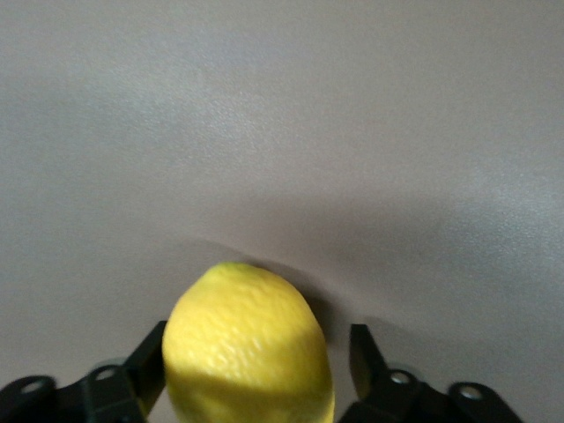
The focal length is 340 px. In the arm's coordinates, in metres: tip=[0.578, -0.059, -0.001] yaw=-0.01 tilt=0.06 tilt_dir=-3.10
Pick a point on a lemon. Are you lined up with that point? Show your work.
Lemon: pixel (248, 348)
Going straight down, the gripper lands at: (263, 344)
Offset right in the image ≈ 0.002 m
Offset up in the image ≈ 0.023 m
Image right, in the arm's axes = (cos(yaw), sin(yaw)) = (cos(-0.01), sin(-0.01)) = (1.000, -0.010)
Image up, in the arm's axes = (-sin(yaw), cos(yaw)) = (0.010, 1.000)
Move = offset right · image right + offset up · image up = 0.002 · (1.000, -0.010) + 0.023 · (0.010, 1.000) = (0.002, 0.023) m
New position = tip + move = (0.578, -0.059) + (0.002, 0.023) = (0.580, -0.036) m
Length of the move = √(0.002² + 0.023²) = 0.023 m
Lined up (within 0.02 m)? 0.023 ≥ 0.02, so no
